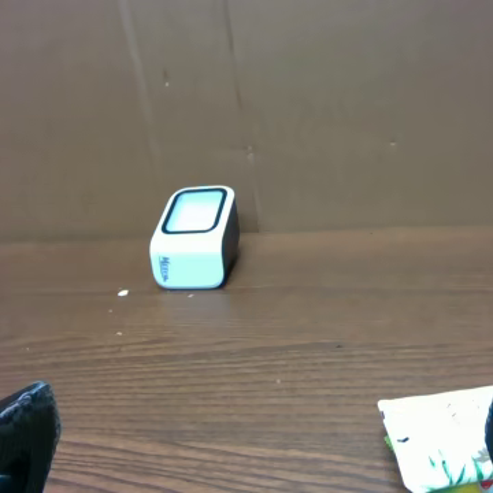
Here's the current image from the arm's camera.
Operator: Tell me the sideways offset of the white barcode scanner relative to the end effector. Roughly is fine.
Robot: Left: 90 mm.
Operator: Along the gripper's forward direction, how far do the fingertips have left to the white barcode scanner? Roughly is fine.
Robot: 393 mm.
